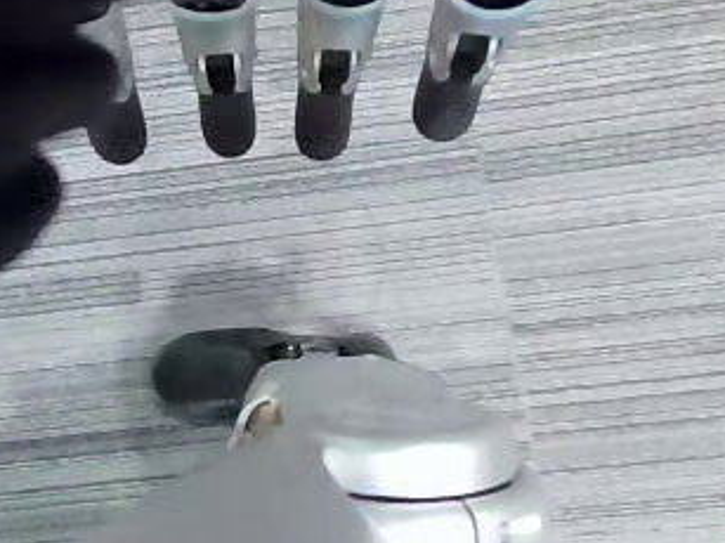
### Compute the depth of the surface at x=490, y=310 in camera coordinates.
Roughly 57.5 centimetres.

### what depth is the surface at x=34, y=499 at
Roughly 54.8 centimetres.

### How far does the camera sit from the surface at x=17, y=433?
Roughly 55.0 centimetres.

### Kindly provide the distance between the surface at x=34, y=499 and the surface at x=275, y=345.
Roughly 22.8 centimetres.

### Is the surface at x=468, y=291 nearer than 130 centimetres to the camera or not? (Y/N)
Y.

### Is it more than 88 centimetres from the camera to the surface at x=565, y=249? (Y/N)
N.

